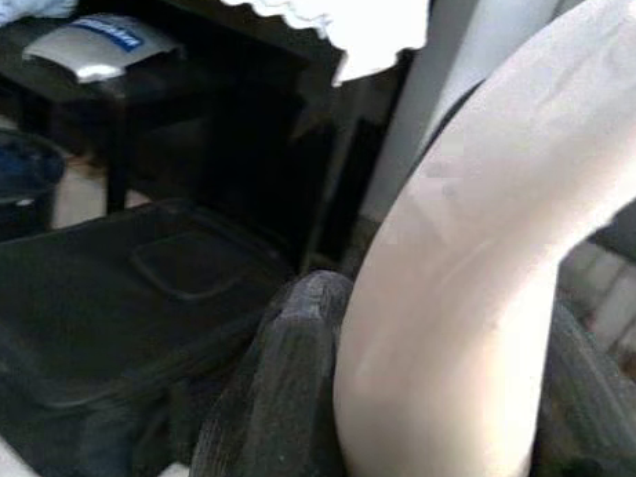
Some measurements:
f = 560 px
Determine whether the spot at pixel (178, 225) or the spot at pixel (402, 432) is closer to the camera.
The spot at pixel (402, 432).
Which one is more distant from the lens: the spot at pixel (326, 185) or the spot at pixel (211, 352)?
The spot at pixel (326, 185).
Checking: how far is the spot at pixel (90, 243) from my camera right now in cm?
~88.1 cm.
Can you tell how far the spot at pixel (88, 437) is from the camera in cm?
~69.1 cm.
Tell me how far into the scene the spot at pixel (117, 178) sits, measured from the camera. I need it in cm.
~99.4 cm.
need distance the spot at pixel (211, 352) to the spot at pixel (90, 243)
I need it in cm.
~27.8 cm.
